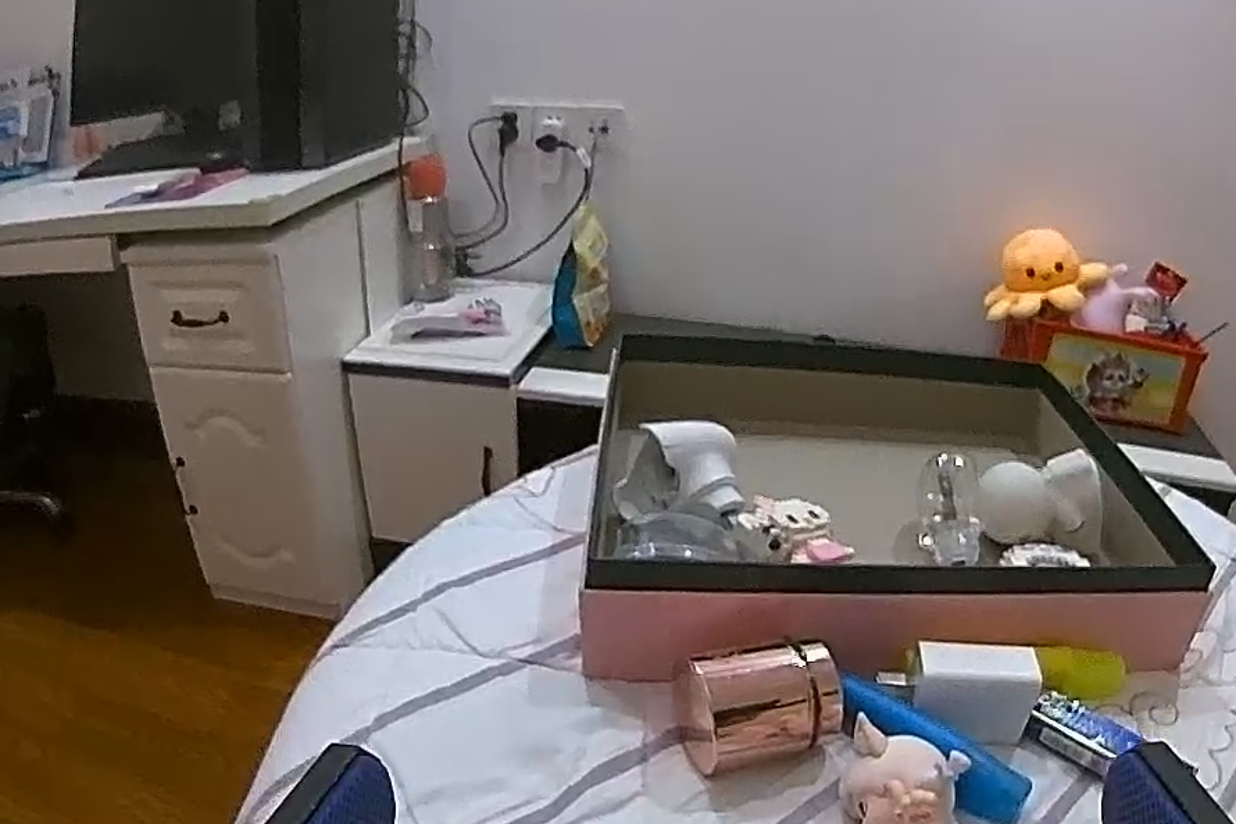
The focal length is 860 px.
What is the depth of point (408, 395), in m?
1.271
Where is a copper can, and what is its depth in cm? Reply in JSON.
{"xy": [749, 707], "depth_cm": 29.3}
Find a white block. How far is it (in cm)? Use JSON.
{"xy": [981, 689], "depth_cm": 31.6}
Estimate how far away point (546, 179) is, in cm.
144.2
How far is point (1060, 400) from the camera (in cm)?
51.0
